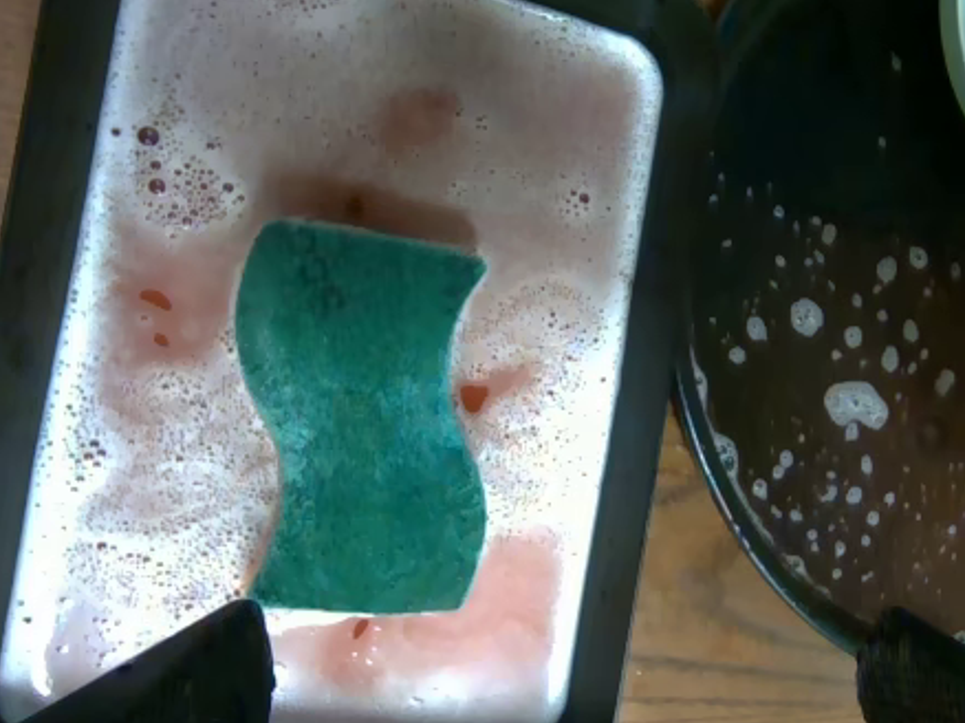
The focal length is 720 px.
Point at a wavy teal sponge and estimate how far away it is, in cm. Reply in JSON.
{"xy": [353, 296], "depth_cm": 21.0}
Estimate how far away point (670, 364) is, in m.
0.267
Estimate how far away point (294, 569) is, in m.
0.213
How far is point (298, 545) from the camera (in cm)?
21.2
